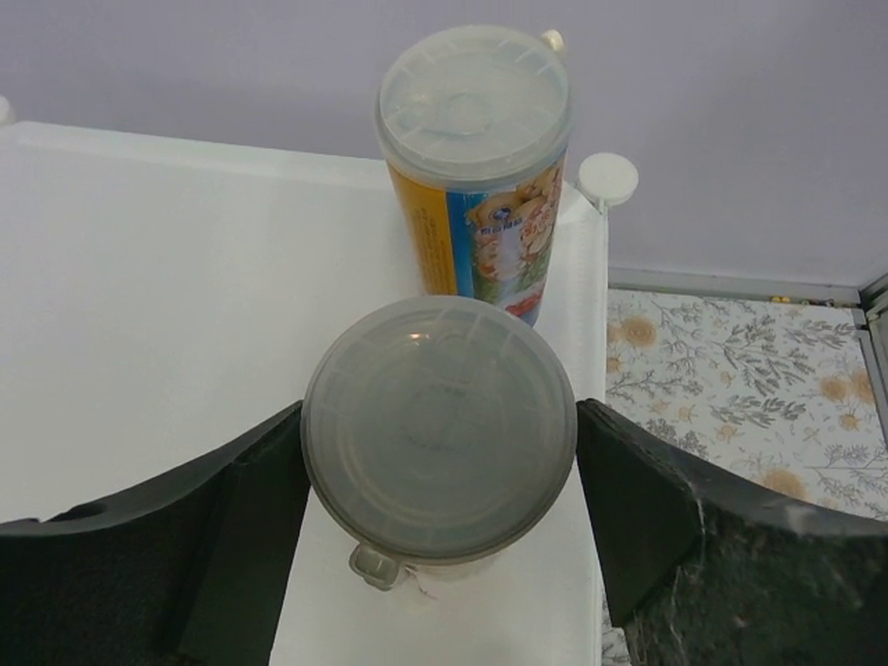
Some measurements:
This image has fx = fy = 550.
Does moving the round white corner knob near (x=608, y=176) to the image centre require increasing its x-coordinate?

no

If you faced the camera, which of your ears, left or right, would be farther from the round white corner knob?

right

